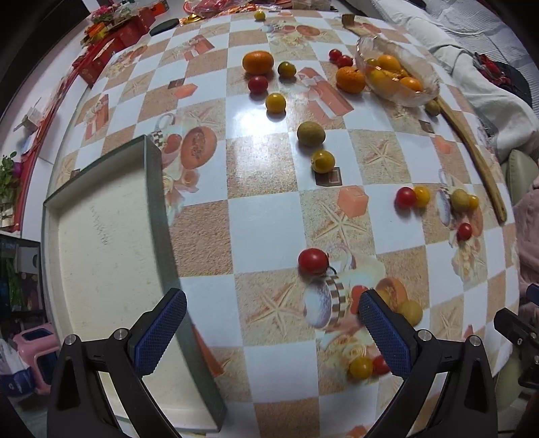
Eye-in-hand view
I'm trying to figure out the layout here. Is the bowl at 399,93 on the left or the right of the red cherry tomato at 313,260 in the photo?
=> right
Is the 1 centimetre opening of the gripper wide enough for the red cherry tomato at 313,260?
=> No.
When the bowl at 399,93 is moved to the red cherry tomato at 313,260, is the motion up or down in the image?
=> down
